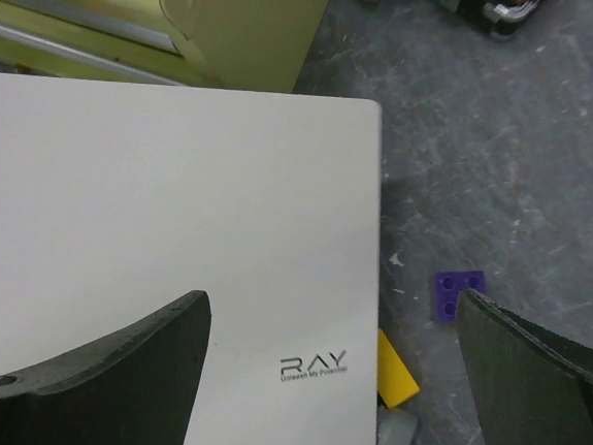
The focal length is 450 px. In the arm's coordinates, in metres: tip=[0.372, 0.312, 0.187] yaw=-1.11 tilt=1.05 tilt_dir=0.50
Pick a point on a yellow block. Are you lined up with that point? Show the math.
Yellow block: pixel (398, 387)
Where the gripper would land if lowered vertically: (347, 308)
Offset right in the image ≈ 0.032 m
Offset up in the image ≈ -0.052 m
Image right, in the arm's axes = (cos(yaw), sin(yaw)) = (cos(-1.11), sin(-1.11)) = (0.445, -0.896)
Image up, in the arm's axes = (-sin(yaw), cos(yaw)) = (0.896, 0.445)
Move = offset right × image right + offset up × image up = 0.032 × (0.445, -0.896) + (-0.052) × (0.896, 0.445) = (-0.032, -0.052) m
Goal = tip + move = (0.372, 0.312) + (-0.032, -0.052) = (0.340, 0.260) m
Distance to move = √((-0.032)² + (-0.052)²) = 0.061 m
Lined up (within 0.02 m)? 0.061 ≥ 0.02, so no
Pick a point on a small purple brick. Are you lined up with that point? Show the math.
Small purple brick: pixel (450, 281)
Where the gripper would land if lowered vertically: (347, 308)
Offset right in the image ≈ 0.065 m
Offset up in the image ≈ 0.018 m
Image right, in the arm's axes = (cos(yaw), sin(yaw)) = (cos(-1.11), sin(-1.11)) = (0.445, -0.896)
Image up, in the arm's axes = (-sin(yaw), cos(yaw)) = (0.896, 0.445)
Move = offset right × image right + offset up × image up = 0.065 × (0.445, -0.896) + 0.018 × (0.896, 0.445) = (0.045, -0.050) m
Goal = tip + move = (0.372, 0.312) + (0.045, -0.050) = (0.417, 0.262) m
Distance to move = √(0.045² + (-0.050)²) = 0.067 m
Lined up (within 0.02 m)? 0.067 ≥ 0.02, so no
